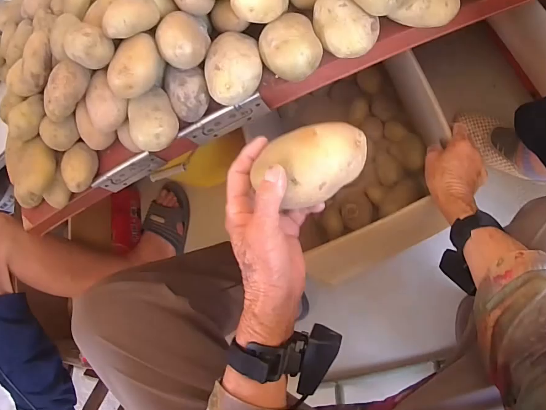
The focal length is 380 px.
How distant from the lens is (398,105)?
71.3cm

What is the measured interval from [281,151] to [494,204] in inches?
21.80

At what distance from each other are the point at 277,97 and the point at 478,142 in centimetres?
46.1

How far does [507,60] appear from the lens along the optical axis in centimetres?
66.6

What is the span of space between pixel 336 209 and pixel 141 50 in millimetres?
491

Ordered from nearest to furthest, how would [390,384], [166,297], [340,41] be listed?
[340,41], [166,297], [390,384]

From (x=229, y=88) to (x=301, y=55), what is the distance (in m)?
0.075

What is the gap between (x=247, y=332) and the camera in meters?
0.314

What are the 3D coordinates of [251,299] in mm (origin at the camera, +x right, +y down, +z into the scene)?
(-20, 79, 313)

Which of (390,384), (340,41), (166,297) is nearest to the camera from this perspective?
(340,41)

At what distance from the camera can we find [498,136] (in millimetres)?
612

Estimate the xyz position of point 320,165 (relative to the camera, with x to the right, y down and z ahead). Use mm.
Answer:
(38, -32, 304)

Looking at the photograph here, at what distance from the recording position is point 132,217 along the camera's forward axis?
0.917 meters

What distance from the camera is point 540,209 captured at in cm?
32.8

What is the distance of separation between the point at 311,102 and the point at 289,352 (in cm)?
58.5

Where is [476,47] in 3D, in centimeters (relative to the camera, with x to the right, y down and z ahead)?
(45.0, -35.2, 71.0)

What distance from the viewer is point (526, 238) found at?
0.331 meters

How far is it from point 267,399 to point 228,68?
30.7 cm

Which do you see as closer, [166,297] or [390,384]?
[166,297]

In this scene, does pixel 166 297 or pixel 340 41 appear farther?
pixel 166 297

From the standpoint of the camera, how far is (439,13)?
304 millimetres

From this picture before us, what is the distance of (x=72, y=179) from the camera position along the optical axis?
42.1 cm
